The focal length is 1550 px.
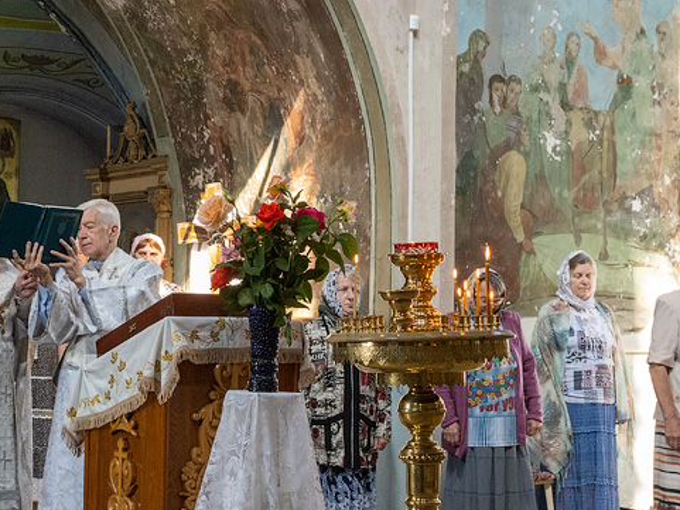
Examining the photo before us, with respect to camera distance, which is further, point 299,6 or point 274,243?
point 299,6

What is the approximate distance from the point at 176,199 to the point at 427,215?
9.78 feet

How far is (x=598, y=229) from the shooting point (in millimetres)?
11083

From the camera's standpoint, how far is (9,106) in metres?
21.5

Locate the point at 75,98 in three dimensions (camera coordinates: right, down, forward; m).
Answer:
(-3.65, -2.17, 21.23)

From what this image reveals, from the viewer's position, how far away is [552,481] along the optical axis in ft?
31.6

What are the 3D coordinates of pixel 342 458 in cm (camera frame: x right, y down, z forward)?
(1, 113, 882)

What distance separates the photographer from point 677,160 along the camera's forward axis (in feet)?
38.0

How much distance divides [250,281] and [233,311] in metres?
0.28

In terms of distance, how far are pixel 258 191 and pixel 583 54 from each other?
8.13 feet

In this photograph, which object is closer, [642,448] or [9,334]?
[9,334]

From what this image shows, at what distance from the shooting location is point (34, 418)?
385 inches

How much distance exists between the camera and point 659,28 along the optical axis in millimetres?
11512

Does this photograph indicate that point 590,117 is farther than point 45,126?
No

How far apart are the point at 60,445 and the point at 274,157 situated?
4.43 m

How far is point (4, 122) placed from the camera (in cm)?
2145

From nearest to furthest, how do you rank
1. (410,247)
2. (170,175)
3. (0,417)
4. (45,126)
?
(410,247), (0,417), (170,175), (45,126)

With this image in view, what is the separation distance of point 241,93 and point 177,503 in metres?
6.62

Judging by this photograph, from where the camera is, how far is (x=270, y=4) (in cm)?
1048

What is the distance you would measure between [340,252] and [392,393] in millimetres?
4541

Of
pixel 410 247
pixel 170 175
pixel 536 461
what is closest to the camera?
pixel 410 247

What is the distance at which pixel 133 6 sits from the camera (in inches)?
467

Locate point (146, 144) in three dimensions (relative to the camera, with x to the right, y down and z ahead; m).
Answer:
(-1.64, -0.94, 13.11)
